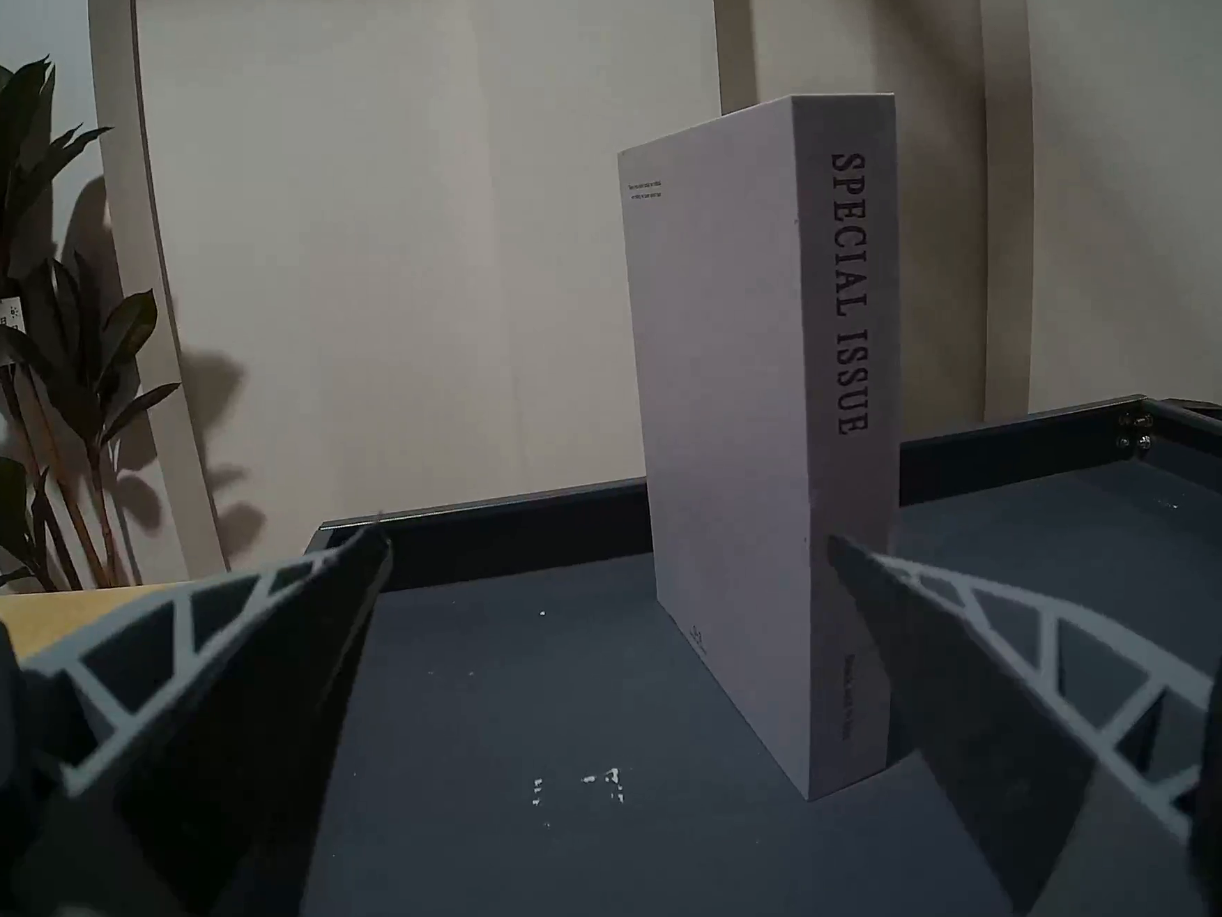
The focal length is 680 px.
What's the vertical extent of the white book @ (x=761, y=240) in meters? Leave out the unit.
0.262
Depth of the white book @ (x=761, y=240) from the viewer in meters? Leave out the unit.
0.228
